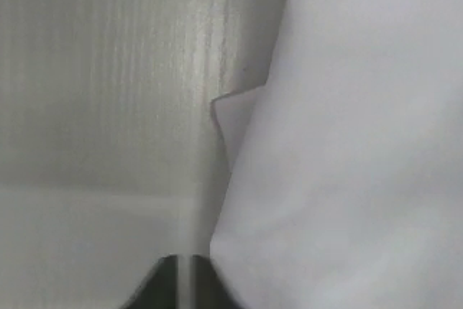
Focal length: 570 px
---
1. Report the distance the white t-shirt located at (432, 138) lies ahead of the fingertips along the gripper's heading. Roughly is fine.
approx. 3 cm
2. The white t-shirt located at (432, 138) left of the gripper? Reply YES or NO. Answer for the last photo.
NO
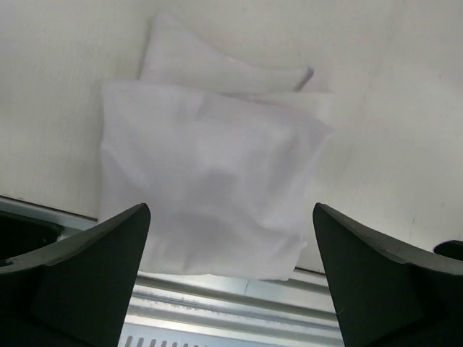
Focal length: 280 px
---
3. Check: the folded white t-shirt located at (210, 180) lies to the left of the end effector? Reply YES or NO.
YES
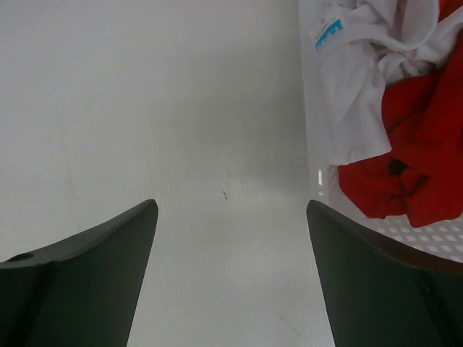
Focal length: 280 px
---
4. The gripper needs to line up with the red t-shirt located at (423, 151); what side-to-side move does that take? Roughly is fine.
right 14 cm
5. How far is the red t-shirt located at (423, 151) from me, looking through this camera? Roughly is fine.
approx. 21 cm
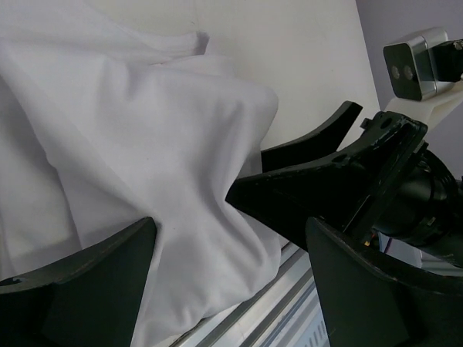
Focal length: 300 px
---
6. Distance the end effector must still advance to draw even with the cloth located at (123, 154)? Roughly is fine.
approx. 4 cm
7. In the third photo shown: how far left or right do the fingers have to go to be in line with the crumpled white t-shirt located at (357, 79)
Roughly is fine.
right 9 cm
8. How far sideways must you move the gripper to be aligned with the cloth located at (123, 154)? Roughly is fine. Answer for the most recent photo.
left 5 cm
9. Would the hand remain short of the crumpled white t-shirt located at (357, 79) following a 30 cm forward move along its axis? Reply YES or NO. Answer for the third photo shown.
NO
